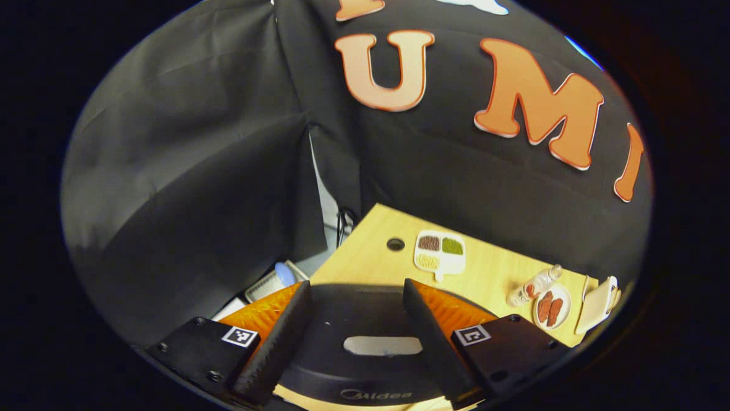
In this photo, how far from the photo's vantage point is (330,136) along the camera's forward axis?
0.75m

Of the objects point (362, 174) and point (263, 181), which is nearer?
point (263, 181)

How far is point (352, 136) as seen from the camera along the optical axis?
2.237 ft

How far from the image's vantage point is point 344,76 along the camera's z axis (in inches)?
20.60

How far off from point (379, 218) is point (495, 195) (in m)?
0.38

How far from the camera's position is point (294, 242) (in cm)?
106.3

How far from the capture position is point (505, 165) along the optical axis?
405 mm

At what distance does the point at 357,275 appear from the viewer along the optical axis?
0.48 m

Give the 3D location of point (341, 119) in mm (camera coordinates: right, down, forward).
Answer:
(-82, -361, 663)

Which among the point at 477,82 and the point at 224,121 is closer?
the point at 477,82

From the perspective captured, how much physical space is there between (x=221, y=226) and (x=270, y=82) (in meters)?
0.61

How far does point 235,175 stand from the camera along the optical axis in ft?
1.79

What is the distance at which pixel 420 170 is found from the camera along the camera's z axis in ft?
1.90

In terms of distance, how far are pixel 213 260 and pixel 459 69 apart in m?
1.03

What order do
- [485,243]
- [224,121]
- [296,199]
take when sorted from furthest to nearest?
[296,199], [485,243], [224,121]

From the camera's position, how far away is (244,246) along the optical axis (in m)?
0.71

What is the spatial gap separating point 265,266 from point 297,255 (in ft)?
0.83

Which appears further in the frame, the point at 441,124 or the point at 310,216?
the point at 310,216

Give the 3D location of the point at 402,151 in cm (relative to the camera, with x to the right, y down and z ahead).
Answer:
(11.5, -18.4, 57.6)

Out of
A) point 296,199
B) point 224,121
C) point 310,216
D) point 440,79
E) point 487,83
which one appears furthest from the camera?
point 310,216

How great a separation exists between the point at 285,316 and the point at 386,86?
58.2 cm

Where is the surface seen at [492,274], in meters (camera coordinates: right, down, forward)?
(0.379, 0.231, 0.463)

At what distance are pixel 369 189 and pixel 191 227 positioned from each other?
680mm
